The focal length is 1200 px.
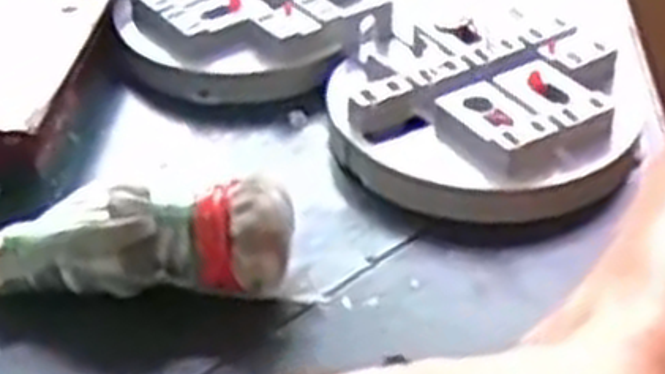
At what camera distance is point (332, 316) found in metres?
0.361

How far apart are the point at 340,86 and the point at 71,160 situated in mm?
99

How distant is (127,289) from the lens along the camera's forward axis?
0.355 meters

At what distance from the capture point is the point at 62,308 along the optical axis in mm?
360

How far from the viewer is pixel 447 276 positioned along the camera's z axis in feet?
1.227

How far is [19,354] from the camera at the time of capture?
0.346 metres

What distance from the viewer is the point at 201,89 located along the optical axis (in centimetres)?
44.4

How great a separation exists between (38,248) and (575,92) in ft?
0.606

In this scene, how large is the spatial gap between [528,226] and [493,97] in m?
0.046

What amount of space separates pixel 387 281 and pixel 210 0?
0.499 feet

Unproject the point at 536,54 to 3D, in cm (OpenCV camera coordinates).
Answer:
(7.0, -4.6, 43.0)

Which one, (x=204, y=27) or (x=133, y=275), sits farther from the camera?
(x=204, y=27)

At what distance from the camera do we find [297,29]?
454 mm

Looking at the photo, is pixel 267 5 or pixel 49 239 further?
pixel 267 5

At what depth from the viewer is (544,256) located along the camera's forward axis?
0.384 meters

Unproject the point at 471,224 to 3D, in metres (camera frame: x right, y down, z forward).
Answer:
(0.043, 0.012, 0.389)

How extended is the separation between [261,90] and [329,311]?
11.3 centimetres

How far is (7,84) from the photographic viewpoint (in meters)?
0.417

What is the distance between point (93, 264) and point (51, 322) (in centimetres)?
2.7

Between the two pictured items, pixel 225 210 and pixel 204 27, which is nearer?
pixel 225 210

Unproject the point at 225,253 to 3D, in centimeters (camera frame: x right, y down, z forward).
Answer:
(-3.1, 1.9, 34.8)
